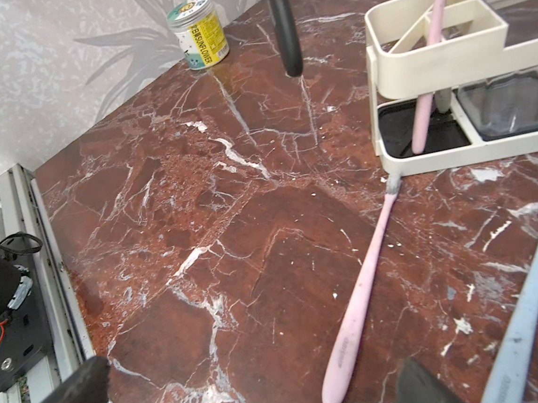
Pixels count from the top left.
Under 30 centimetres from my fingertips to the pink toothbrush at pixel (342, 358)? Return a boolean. true
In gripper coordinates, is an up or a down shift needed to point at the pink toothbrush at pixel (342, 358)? down
